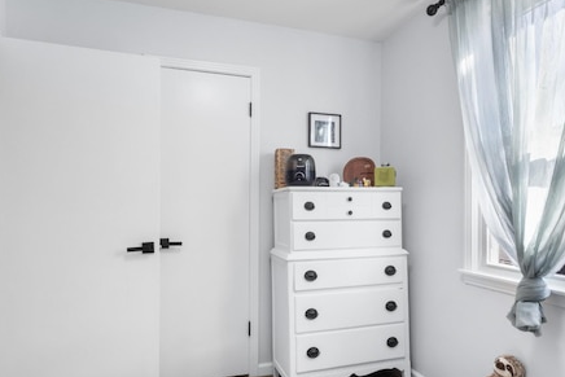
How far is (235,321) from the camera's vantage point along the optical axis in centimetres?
270

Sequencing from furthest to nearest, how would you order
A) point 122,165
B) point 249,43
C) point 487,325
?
point 249,43, point 122,165, point 487,325

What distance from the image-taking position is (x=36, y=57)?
2259 millimetres

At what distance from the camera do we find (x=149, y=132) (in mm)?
2420

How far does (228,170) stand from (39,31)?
1363mm

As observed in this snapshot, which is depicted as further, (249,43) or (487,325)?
(249,43)

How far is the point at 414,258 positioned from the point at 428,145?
751 millimetres

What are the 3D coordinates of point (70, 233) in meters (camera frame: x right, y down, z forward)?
(-1.17, 0.25, 2.27)

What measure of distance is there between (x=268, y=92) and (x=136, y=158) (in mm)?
1010

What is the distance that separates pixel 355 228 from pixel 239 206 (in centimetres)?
83

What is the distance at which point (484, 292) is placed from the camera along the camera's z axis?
1.98m

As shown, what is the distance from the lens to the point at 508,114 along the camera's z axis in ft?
5.66

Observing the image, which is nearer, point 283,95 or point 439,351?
point 439,351

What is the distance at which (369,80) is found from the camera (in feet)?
9.95

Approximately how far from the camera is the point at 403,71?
2.74 m

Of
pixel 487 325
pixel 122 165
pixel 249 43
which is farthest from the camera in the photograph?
pixel 249 43

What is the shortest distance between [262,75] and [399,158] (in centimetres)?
113

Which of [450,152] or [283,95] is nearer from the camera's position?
[450,152]

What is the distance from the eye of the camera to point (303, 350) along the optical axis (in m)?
2.30

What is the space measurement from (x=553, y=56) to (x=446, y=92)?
2.55 feet

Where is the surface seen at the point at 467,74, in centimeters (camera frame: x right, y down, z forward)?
(95, -59, 199)

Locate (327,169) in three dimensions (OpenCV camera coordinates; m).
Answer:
(0.34, -0.14, 2.92)

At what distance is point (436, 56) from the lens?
239cm
